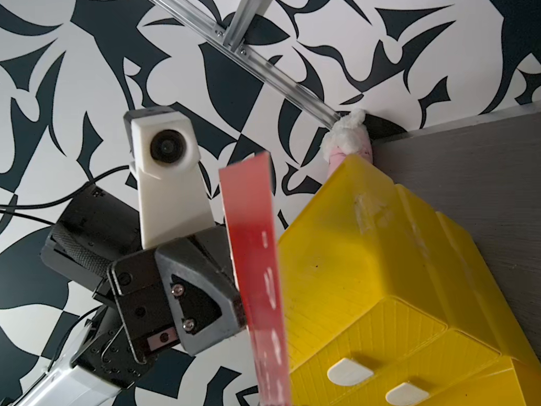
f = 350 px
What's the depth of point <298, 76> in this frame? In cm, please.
82.5cm
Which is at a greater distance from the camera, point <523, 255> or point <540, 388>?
point <523, 255>
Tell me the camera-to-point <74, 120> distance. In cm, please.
75.0cm
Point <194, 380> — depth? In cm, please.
84.0cm
